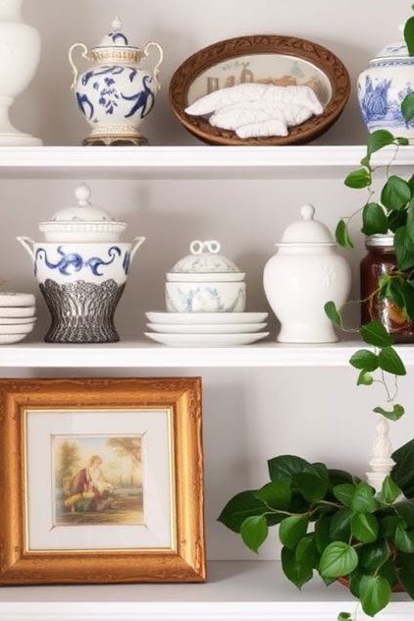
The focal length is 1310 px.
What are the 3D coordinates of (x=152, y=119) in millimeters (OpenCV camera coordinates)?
(-80, -283, 1953)

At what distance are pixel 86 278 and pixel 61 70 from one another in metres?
0.38

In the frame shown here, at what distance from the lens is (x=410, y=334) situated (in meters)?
1.75

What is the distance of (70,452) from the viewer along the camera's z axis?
1.85 m

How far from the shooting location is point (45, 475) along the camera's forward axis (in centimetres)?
185

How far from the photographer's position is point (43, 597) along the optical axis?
178 centimetres

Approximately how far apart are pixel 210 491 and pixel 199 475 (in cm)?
14

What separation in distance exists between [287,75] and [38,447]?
2.07 ft

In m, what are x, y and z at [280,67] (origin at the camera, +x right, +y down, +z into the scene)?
(0.10, -0.34, 1.86)

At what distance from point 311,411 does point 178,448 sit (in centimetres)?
23

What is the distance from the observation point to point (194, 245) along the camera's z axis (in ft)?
5.90

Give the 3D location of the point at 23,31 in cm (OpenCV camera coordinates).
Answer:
(-25, -38, 180)

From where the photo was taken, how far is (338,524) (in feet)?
5.45

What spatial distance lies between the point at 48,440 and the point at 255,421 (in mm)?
313

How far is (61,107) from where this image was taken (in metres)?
1.97

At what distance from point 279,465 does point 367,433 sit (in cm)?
22

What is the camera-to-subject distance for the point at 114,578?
1830 mm

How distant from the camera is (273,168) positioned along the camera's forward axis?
5.84 ft
